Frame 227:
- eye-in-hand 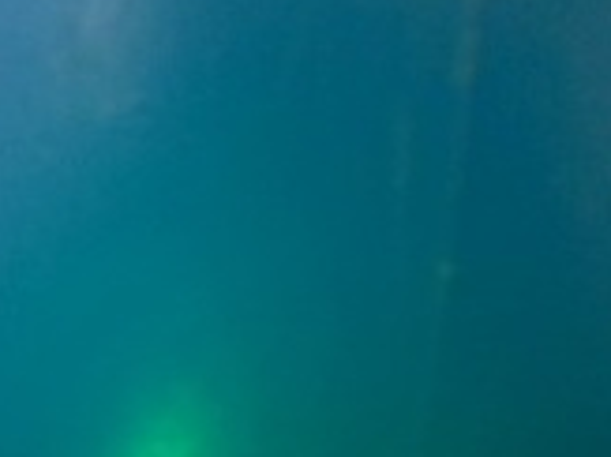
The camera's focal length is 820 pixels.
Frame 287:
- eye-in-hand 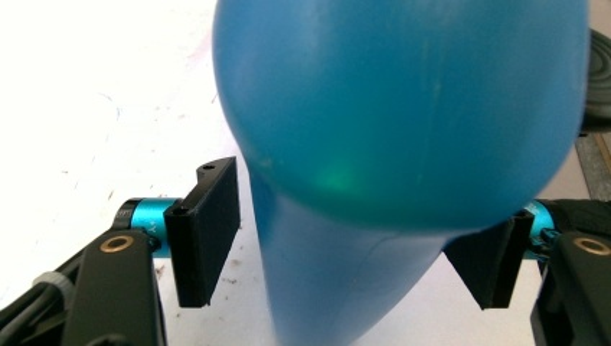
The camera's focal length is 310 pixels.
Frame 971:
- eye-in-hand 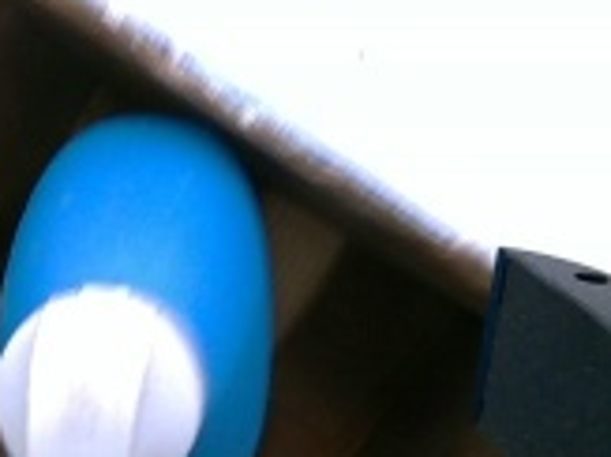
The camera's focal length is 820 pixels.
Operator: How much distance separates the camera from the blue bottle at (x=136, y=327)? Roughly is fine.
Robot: 5 inches
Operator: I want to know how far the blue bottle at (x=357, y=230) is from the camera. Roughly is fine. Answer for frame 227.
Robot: 2 inches
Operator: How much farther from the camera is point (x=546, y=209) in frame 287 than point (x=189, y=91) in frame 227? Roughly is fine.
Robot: 1 inch
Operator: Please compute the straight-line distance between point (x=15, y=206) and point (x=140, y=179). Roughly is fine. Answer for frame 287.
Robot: 3 inches
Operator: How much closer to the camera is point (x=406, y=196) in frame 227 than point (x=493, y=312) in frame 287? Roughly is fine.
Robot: 5 inches
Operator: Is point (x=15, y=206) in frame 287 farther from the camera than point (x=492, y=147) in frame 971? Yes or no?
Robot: no
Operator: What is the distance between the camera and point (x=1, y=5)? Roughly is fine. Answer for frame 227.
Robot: 2 inches
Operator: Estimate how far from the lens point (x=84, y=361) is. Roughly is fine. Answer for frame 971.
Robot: 5 inches
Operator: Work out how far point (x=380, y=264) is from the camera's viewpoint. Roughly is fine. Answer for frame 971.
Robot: 12 inches
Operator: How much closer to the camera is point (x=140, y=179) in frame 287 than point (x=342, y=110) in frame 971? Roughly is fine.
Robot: 4 inches
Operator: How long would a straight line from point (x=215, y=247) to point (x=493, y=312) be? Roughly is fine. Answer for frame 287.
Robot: 7 inches
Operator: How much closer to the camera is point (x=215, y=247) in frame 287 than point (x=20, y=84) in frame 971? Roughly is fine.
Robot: 5 inches
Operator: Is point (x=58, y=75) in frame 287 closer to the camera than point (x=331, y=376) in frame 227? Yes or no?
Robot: no
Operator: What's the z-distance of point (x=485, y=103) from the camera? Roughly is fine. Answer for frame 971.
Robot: 12 inches
